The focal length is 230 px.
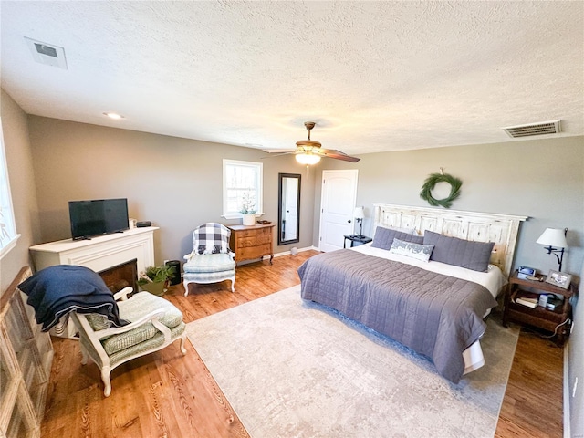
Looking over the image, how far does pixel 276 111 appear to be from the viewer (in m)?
2.19

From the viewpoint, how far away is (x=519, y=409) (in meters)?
1.79

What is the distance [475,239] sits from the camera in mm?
3479

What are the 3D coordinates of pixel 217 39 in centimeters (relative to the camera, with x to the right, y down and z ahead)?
(-37, -88, 113)

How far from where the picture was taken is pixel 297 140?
349 centimetres

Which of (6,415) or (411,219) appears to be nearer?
(6,415)

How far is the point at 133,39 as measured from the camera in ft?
3.74

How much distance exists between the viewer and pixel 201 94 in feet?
6.00

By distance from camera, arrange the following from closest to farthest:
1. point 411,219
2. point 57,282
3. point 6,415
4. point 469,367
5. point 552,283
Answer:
point 6,415 < point 57,282 < point 469,367 < point 552,283 < point 411,219

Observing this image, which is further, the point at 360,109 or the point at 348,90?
the point at 360,109

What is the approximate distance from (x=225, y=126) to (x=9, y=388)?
2719 millimetres

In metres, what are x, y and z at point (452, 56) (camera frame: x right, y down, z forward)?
(0.83, -0.85, 1.20)

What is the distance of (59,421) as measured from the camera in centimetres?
160

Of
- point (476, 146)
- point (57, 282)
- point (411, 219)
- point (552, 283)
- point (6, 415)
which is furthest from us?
point (411, 219)

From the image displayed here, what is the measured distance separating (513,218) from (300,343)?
129 inches

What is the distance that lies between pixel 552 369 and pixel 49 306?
4211mm

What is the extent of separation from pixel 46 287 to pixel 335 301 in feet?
8.81

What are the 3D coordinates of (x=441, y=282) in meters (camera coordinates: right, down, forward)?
(1.68, 0.71, 2.59)

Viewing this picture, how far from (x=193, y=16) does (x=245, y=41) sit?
246 mm

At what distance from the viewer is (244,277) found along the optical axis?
416cm

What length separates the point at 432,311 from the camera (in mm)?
2160

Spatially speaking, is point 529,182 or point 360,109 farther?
point 529,182

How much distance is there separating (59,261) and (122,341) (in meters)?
1.22
